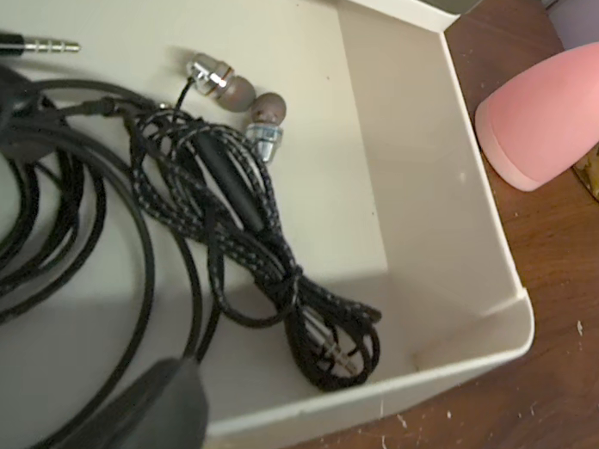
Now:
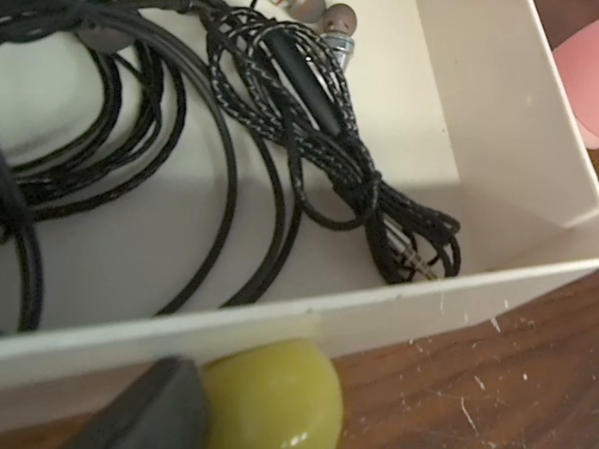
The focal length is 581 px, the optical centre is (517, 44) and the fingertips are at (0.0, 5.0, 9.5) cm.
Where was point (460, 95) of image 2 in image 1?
[387, 170]
